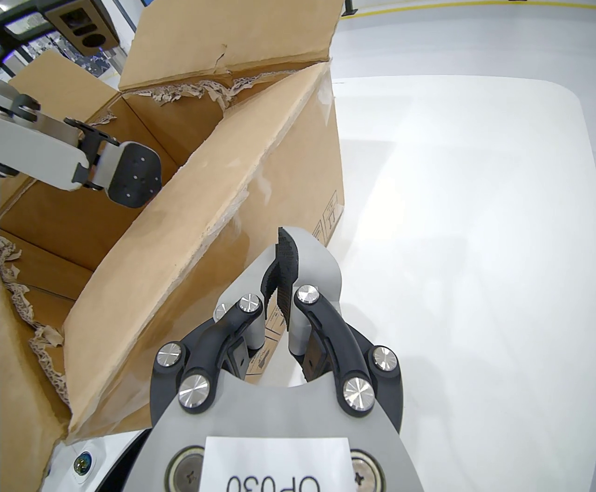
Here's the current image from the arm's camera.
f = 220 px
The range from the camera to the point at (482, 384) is 16 cm.
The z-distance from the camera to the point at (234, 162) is 14 cm.
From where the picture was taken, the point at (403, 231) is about 24 cm away.
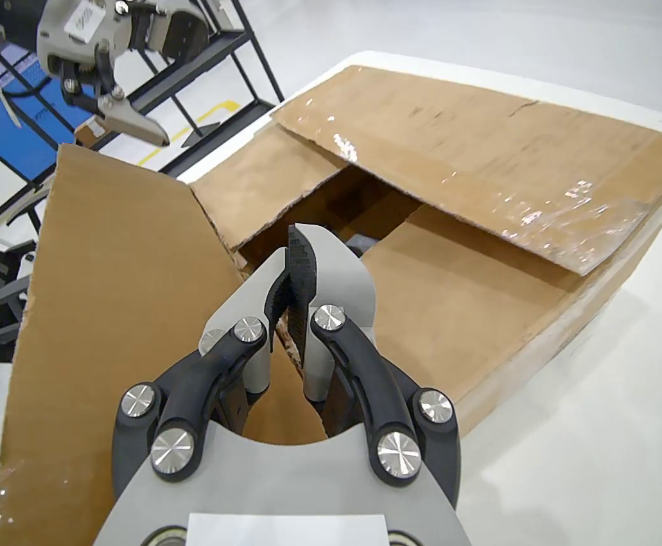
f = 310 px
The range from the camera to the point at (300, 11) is 316 cm.
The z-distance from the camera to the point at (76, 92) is 19 cm.
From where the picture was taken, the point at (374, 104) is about 27 cm away.
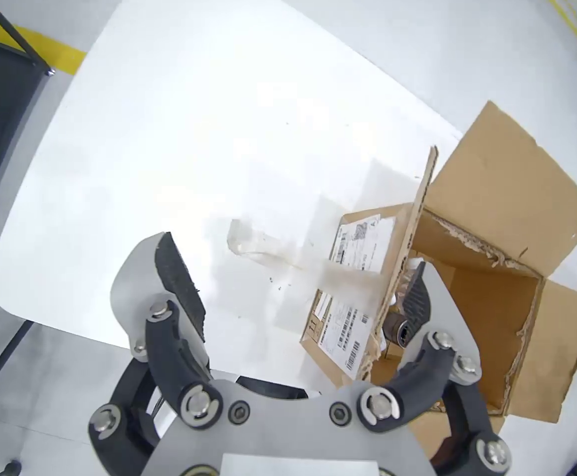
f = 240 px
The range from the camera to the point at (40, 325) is 79 cm.
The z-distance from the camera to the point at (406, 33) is 122 cm.
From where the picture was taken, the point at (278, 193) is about 39 cm away.
